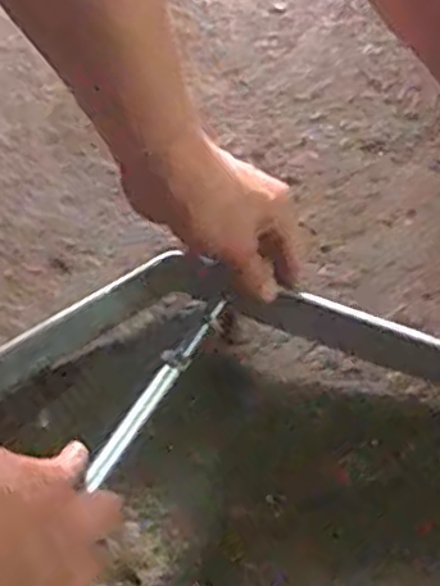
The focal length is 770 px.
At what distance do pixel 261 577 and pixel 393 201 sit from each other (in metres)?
0.329

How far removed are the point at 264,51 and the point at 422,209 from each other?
0.782 feet

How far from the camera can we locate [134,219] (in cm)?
63.2

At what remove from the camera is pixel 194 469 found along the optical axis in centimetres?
51.8

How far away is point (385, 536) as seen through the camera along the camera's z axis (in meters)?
0.512

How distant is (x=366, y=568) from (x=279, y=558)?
0.183ft

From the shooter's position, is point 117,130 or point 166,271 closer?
point 117,130

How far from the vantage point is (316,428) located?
0.547m

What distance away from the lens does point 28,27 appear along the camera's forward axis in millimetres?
389

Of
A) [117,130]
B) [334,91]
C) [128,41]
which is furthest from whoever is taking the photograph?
[334,91]

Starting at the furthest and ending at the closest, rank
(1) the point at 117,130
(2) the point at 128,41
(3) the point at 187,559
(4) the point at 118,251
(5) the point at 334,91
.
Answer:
(5) the point at 334,91, (4) the point at 118,251, (3) the point at 187,559, (1) the point at 117,130, (2) the point at 128,41

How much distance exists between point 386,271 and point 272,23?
1.042 ft

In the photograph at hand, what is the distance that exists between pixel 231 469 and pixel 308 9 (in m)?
0.502

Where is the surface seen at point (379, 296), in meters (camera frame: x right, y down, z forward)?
(0.124, 0.002, 0.606)

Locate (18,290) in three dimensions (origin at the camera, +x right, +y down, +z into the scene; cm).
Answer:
(-15.5, -0.3, 59.3)

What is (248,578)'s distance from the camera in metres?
0.486

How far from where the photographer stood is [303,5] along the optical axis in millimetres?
796

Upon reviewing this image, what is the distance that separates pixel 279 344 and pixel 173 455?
117mm

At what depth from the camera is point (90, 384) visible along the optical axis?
1.826 feet

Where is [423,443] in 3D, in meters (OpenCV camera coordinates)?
(0.140, 0.103, 0.541)

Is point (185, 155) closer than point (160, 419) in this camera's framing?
Yes

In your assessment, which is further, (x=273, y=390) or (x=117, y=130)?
(x=273, y=390)

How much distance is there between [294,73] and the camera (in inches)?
29.41
